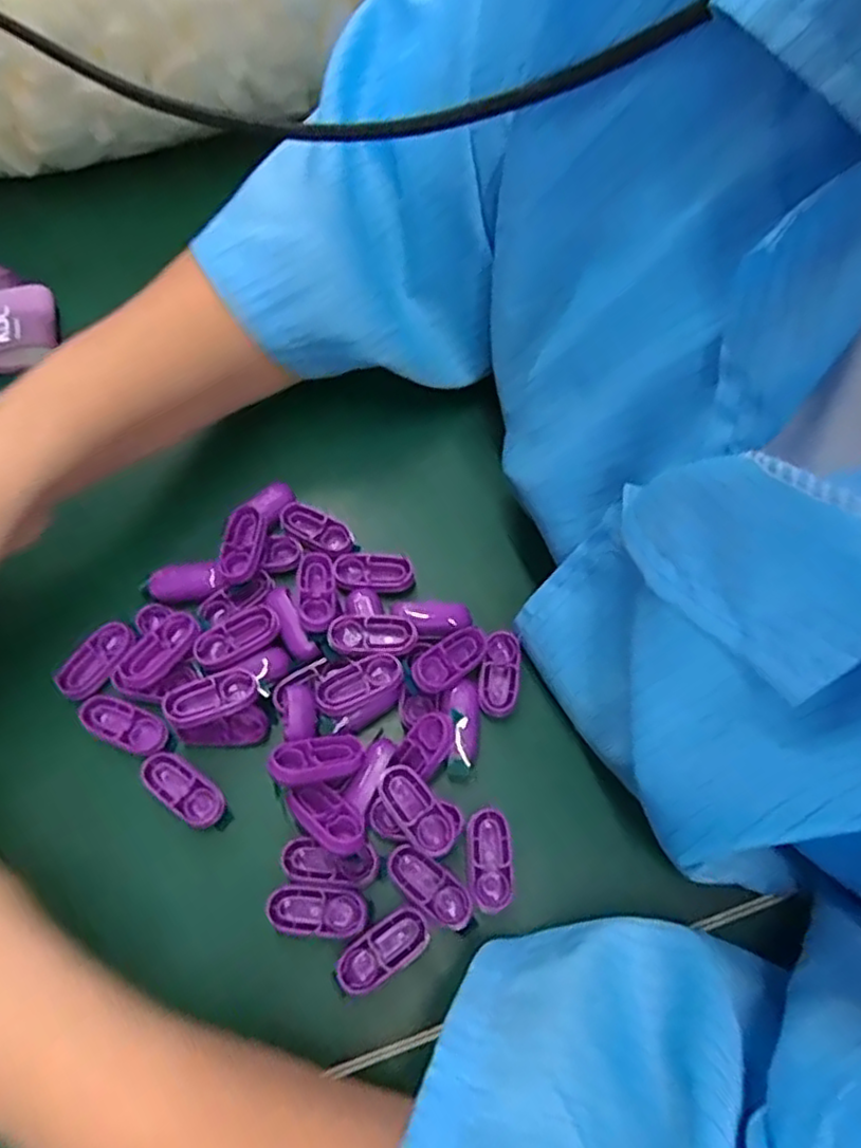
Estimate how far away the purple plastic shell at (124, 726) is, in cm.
27.2
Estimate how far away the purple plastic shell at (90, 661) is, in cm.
28.2
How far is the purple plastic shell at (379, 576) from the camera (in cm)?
30.1
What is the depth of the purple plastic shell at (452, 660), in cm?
27.6
